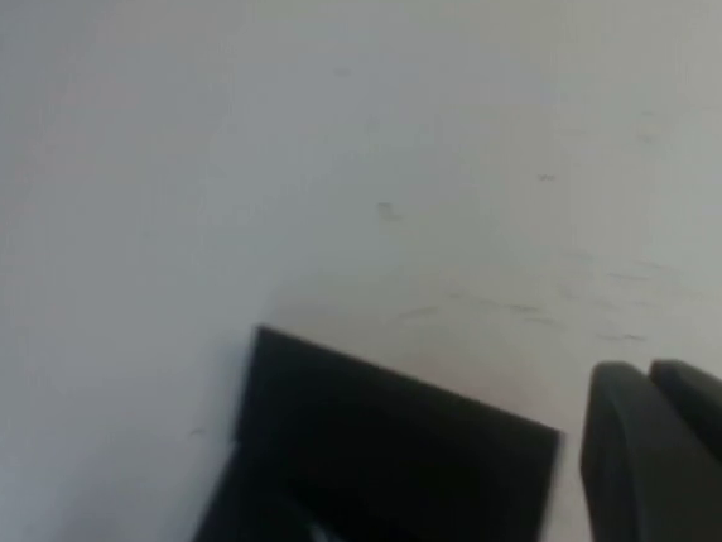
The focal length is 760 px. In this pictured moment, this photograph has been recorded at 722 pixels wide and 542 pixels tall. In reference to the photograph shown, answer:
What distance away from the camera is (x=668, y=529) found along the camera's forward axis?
65mm

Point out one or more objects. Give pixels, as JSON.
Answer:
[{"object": "case", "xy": [384, 455]}]

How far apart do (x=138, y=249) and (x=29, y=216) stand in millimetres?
111

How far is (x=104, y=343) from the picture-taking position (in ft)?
1.66

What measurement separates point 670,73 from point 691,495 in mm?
437

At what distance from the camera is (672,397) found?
0.10 m

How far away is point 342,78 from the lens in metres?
0.53

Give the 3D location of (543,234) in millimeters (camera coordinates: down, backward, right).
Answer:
(-21, -437, 104)

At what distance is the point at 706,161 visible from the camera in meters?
0.43

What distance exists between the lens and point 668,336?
391mm

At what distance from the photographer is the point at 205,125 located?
556mm

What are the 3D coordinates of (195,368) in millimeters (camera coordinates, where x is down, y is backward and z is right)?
(60, -469, -103)

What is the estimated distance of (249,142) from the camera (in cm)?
53.5

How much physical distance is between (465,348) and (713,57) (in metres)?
0.23

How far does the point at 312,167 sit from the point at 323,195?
0.03m

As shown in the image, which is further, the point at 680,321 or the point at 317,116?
the point at 317,116
